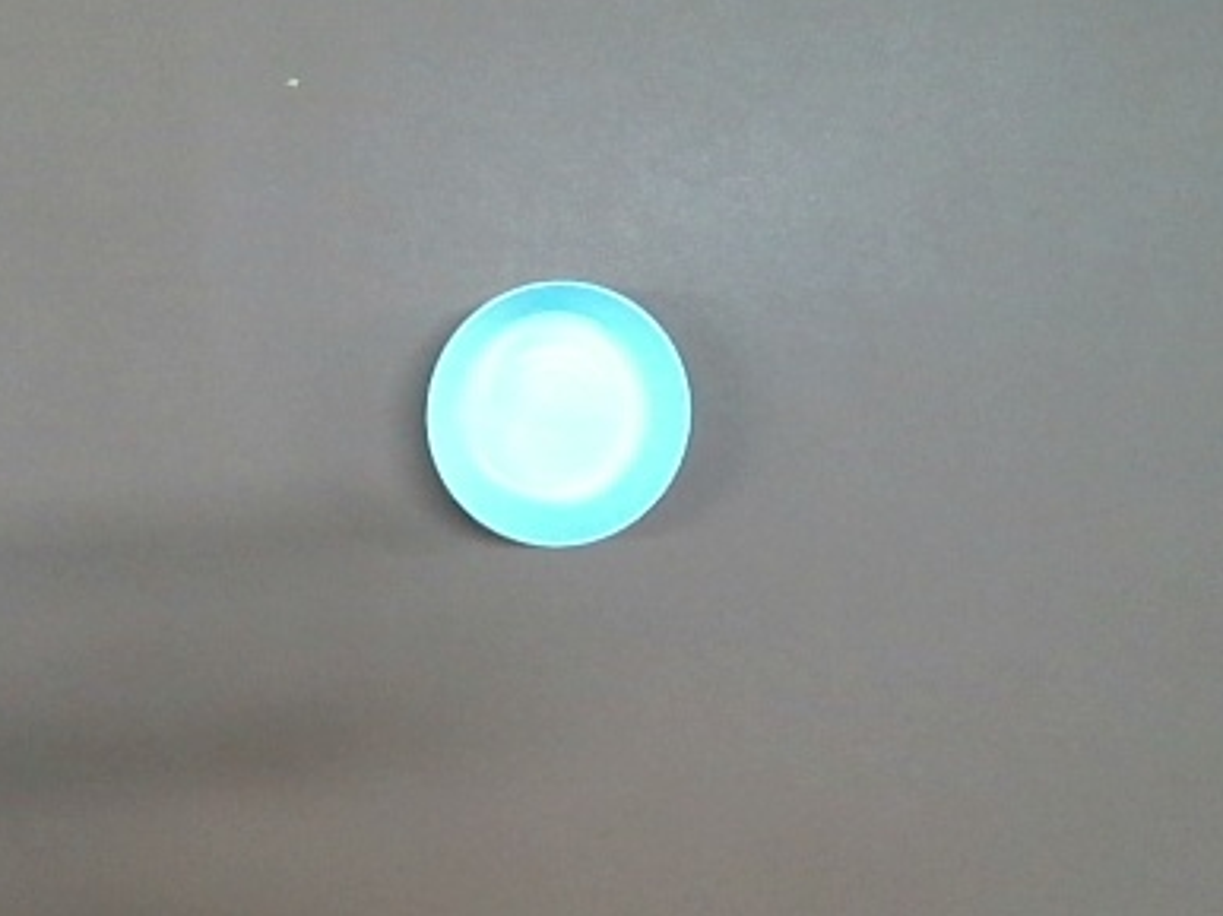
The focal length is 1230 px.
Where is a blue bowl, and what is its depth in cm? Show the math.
Position in the image: (556, 400)
Endpoints: (559, 283), (559, 546)
Size in the image = 546 - 283 = 263 px
True size ≈ 12.2 cm
Depth = focal length × true size / size in the image = 1230 × 12.2 / 263 = 57.1 cm
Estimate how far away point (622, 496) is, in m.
0.586
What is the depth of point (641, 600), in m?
0.617
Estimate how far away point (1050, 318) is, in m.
0.580
